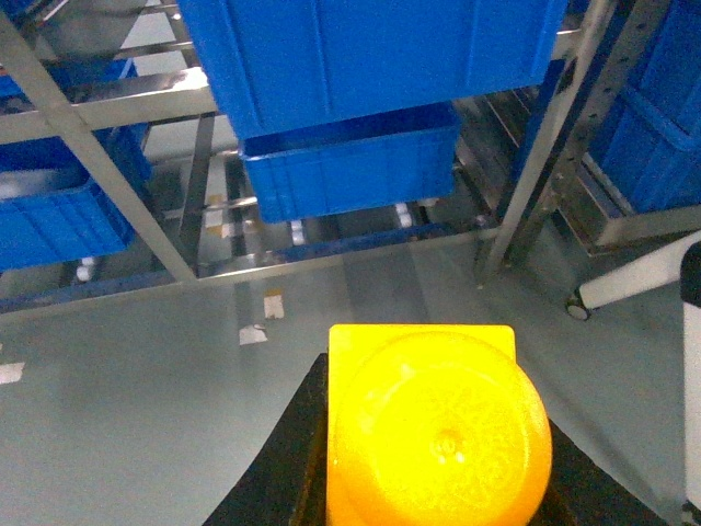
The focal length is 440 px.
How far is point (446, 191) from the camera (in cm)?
95.8
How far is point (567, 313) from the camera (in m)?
1.089
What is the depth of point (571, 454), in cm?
6.9
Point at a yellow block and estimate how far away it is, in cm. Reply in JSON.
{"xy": [439, 430], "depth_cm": 6.3}
